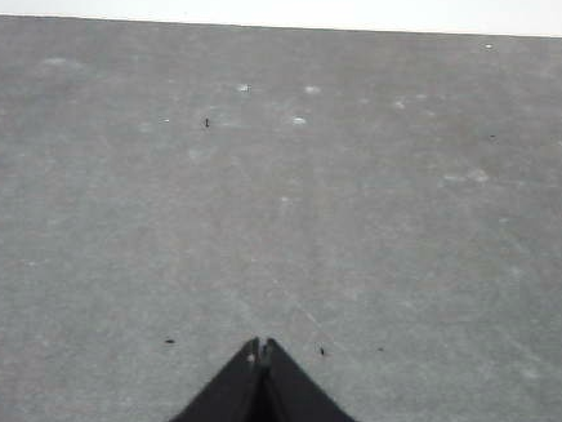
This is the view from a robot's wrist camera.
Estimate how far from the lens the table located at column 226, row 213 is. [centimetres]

~36.8 centimetres

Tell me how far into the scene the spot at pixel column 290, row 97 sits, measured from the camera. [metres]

~0.531 metres

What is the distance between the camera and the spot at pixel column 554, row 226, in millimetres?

~378 millimetres

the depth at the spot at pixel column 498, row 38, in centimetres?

~71.8 centimetres

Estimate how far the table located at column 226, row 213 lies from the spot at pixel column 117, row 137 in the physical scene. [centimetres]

~13.3 centimetres

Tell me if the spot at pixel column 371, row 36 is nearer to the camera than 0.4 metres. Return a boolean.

false

